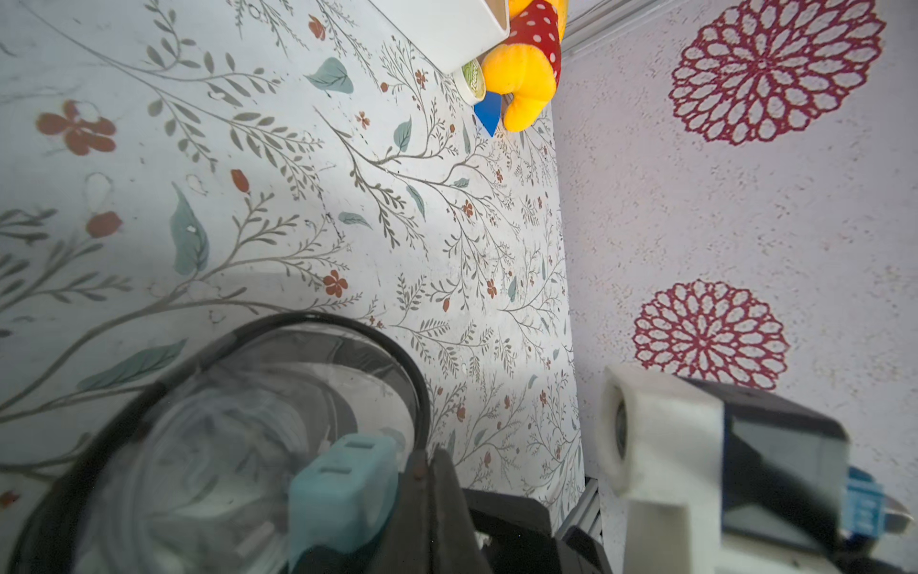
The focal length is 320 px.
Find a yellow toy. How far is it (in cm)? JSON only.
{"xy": [521, 66], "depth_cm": 33.0}
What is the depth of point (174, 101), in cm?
12.5
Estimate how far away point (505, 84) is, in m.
0.34
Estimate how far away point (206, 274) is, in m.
0.13
